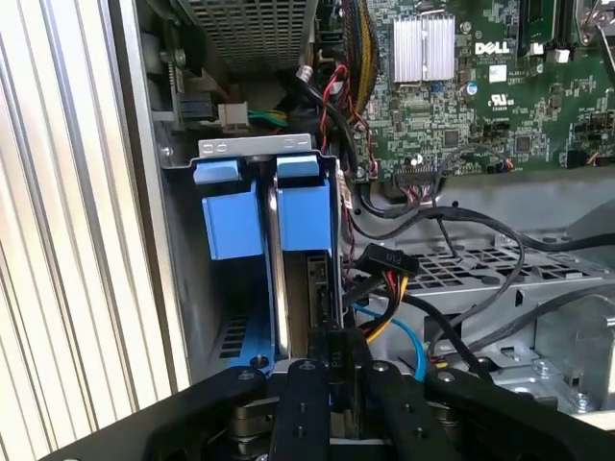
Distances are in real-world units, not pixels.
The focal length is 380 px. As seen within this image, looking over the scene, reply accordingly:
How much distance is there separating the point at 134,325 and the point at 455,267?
0.893 feet

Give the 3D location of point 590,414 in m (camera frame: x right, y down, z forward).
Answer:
(0.129, 0.082, 0.171)

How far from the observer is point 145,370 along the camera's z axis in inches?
13.46

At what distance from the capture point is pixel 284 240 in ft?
0.519

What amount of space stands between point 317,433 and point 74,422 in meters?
0.371

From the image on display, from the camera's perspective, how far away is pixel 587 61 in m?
0.286

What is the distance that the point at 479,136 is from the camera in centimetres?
29.1

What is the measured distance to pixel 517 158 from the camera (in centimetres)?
29.8

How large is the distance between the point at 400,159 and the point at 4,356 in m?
0.378

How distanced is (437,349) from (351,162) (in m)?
0.124

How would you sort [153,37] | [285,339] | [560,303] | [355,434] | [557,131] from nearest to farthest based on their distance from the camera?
1. [355,434]
2. [153,37]
3. [285,339]
4. [560,303]
5. [557,131]

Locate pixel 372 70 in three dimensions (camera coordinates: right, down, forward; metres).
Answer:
(0.037, -0.094, 0.216)

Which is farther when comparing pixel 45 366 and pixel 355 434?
pixel 45 366

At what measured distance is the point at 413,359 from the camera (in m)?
0.226

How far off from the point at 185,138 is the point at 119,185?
165 mm

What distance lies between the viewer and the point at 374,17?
0.268 m

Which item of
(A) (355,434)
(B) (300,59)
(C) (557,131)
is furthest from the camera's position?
(C) (557,131)

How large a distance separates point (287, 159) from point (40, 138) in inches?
9.92

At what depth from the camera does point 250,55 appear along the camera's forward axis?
0.220m

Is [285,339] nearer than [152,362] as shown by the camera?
Yes

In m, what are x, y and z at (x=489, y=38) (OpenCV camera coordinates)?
(0.134, -0.145, 0.277)

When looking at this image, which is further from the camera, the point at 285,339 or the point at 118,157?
the point at 118,157

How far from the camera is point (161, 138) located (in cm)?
14.6
